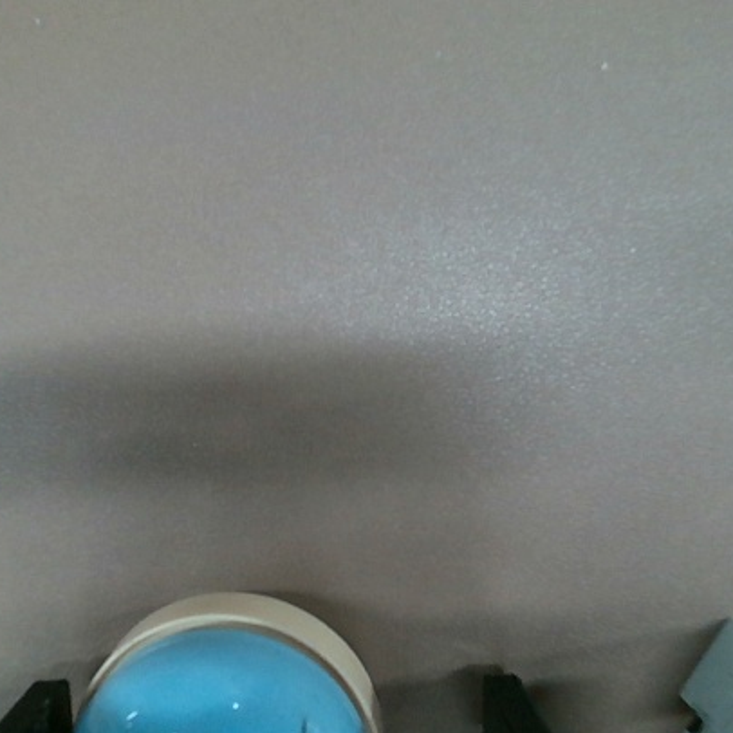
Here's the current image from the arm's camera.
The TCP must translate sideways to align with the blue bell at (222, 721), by six millimetres left.
